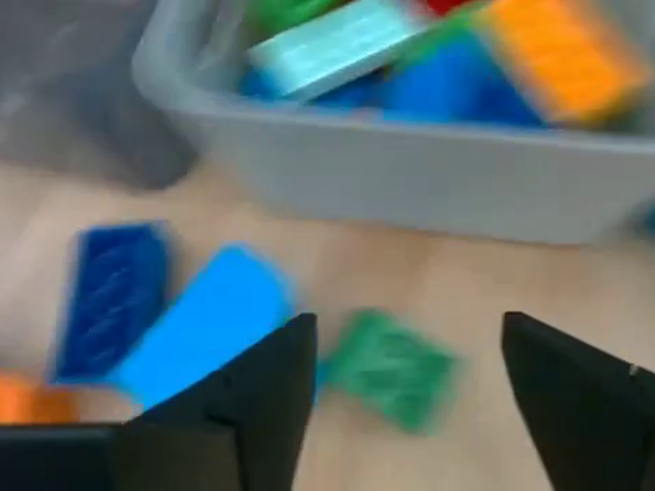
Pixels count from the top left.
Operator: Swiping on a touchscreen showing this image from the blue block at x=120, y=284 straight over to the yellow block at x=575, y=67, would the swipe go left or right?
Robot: Right.
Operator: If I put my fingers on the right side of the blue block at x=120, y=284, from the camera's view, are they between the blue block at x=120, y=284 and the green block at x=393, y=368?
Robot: Yes.
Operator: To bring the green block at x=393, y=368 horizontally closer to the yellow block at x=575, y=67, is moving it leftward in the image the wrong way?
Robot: Yes.
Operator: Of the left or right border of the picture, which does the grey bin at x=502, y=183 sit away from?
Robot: Left.
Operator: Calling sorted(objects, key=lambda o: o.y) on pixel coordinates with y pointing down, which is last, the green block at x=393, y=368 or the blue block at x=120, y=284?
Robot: The green block.
